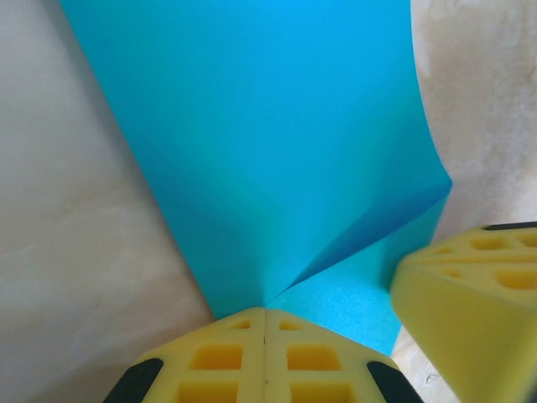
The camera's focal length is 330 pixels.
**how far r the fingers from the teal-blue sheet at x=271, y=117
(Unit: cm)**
5.7

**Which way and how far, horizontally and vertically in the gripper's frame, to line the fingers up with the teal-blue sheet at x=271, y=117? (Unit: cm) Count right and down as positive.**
[0.1, -5.5]

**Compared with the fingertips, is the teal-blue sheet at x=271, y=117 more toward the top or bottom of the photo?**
top

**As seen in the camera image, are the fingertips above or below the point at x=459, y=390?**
above

